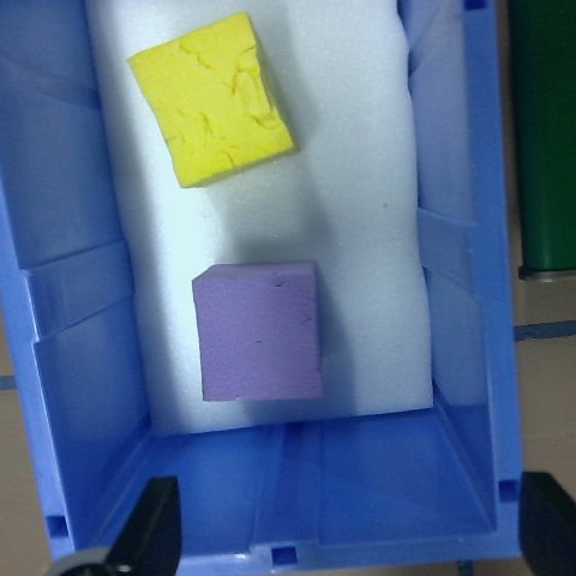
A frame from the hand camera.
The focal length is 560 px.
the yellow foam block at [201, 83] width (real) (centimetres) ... 5.0
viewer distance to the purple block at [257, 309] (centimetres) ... 26.3
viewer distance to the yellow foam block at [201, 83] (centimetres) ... 24.5
